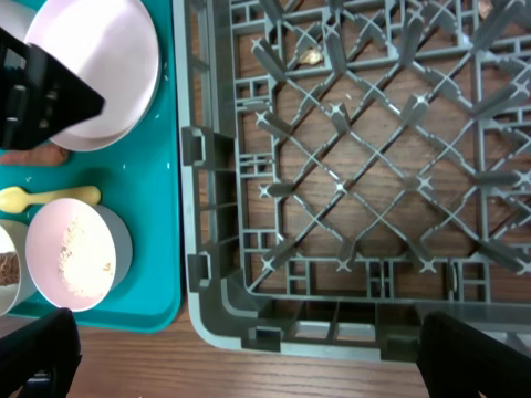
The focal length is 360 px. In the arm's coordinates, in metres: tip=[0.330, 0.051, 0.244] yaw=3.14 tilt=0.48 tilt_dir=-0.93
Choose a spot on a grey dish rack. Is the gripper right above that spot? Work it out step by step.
Grey dish rack: pixel (297, 318)
Spot straight below the gripper: (329, 224)
Gap right in the picture ~ -0.021 m
Gap up in the picture ~ -0.073 m
Picture right, in the arm's axes = (cos(yaw), sin(yaw)) = (cos(3.14), sin(3.14)) = (-1.000, 0.002)
Picture up, in the arm's axes = (-sin(yaw), cos(yaw)) = (-0.002, -1.000)
Move = gap right * picture right + gap up * picture up = -0.021 * (-1.000, 0.002) + (-0.073) * (-0.002, -1.000) = (0.021, 0.073) m
Goal = tip + move = (0.330, 0.051) + (0.021, 0.073) = (0.351, 0.124) m
Length of the move = sqrt(0.021**2 + 0.073**2) = 0.076 m
Lined up (within 0.02 m)? 0.076 >= 0.02, so no
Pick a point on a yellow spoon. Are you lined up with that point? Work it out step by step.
Yellow spoon: pixel (13, 199)
Spot straight below the gripper: (329, 224)
Gap right in the picture ~ -0.377 m
Gap up in the picture ~ 0.016 m
Picture right, in the arm's axes = (cos(yaw), sin(yaw)) = (cos(3.14), sin(3.14)) = (-1.000, 0.002)
Picture up, in the arm's axes = (-sin(yaw), cos(yaw)) = (-0.002, -1.000)
Move = gap right * picture right + gap up * picture up = -0.377 * (-1.000, 0.002) + 0.016 * (-0.002, -1.000) = (0.377, -0.017) m
Goal = tip + move = (0.330, 0.051) + (0.377, -0.017) = (0.707, 0.034) m
Length of the move = sqrt(0.377**2 + (-0.017)**2) = 0.377 m
Lined up (within 0.02 m)? 0.377 >= 0.02, so no
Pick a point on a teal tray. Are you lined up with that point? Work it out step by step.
Teal tray: pixel (132, 169)
Spot straight below the gripper: (329, 224)
Gap right in the picture ~ -0.215 m
Gap up in the picture ~ 0.052 m
Picture right, in the arm's axes = (cos(yaw), sin(yaw)) = (cos(3.14), sin(3.14)) = (-1.000, 0.002)
Picture up, in the arm's axes = (-sin(yaw), cos(yaw)) = (-0.002, -1.000)
Move = gap right * picture right + gap up * picture up = -0.215 * (-1.000, 0.002) + 0.052 * (-0.002, -1.000) = (0.215, -0.052) m
Goal = tip + move = (0.330, 0.051) + (0.215, -0.052) = (0.545, -0.001) m
Length of the move = sqrt(0.215**2 + (-0.052)**2) = 0.221 m
Lined up (within 0.02 m)? 0.221 >= 0.02, so no
